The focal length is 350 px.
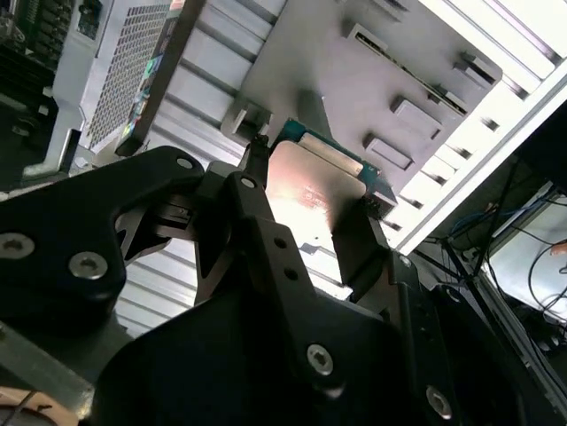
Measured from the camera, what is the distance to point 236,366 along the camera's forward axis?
0.063 metres

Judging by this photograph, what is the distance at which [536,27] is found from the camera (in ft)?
1.083

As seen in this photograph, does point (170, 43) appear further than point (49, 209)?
Yes

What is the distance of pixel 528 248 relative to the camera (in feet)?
4.435

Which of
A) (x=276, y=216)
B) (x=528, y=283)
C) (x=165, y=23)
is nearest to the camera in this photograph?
(x=276, y=216)

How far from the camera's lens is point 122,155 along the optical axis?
0.346m

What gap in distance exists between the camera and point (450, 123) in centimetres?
37.4

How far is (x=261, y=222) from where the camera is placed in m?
0.090

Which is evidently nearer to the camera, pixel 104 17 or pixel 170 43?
pixel 104 17

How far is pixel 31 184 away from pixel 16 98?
173 millimetres

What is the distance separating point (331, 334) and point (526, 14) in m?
0.395

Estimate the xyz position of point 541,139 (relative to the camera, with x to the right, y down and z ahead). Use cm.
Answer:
(86.7, -23.9, 115.9)

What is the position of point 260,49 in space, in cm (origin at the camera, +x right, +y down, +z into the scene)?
(-2.2, -15.9, 34.5)

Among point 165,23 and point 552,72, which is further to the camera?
point 552,72

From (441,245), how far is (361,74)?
117.8cm

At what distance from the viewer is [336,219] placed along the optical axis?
0.154 meters

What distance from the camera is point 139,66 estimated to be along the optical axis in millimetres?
279

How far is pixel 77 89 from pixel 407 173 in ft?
1.097

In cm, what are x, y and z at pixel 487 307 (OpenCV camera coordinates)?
(65.5, 30.6, 110.9)

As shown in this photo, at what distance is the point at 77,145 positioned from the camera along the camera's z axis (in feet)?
0.774

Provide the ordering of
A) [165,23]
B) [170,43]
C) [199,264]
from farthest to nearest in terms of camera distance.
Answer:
1. [170,43]
2. [165,23]
3. [199,264]

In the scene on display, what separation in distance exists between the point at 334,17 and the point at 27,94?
31.0 cm

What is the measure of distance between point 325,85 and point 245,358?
0.334 meters
